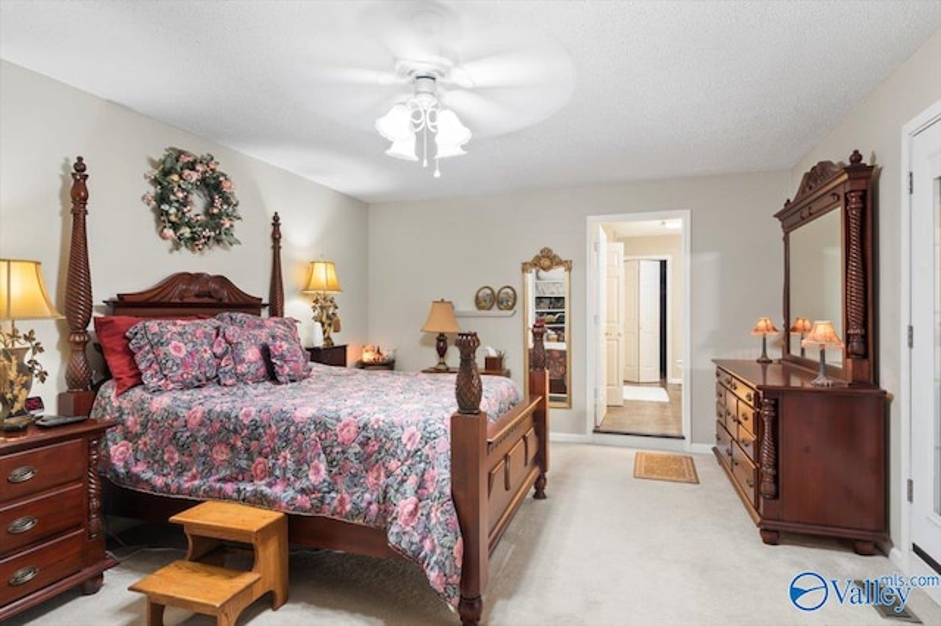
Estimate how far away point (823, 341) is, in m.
2.943
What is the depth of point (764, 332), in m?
4.141
